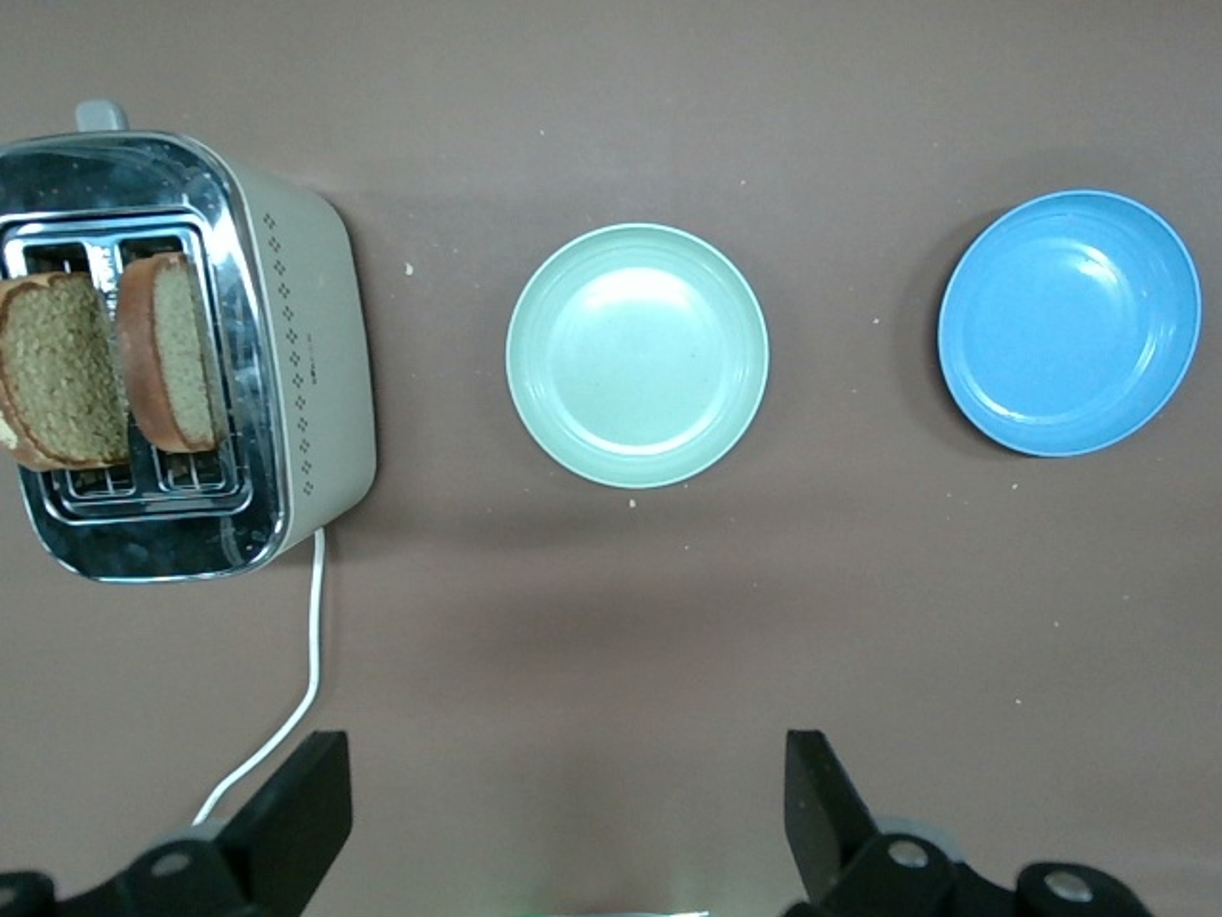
Query: Which side edge of the image is the blue plate @ x=1072, y=306 not close to, right or left?
Result: Left
Query: If the toaster were knocked straight sideways toward the farther of the photo's left and right edges, which edge would it head for, right or left?
Result: Right
Query: Would pulling the blue plate @ x=1072, y=306 to the right bring it closer to the centre of the photo?
Result: No
